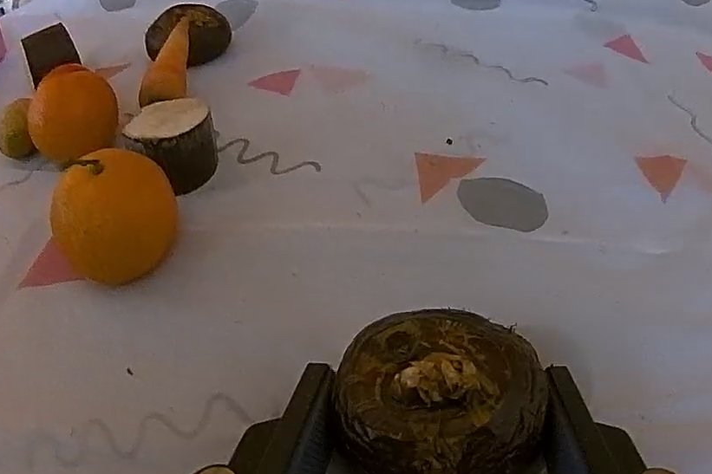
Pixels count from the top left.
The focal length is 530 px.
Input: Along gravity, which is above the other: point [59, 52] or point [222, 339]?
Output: Point [59, 52].
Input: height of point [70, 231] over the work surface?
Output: 2.2cm.
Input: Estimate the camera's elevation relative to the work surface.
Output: 11.5cm.
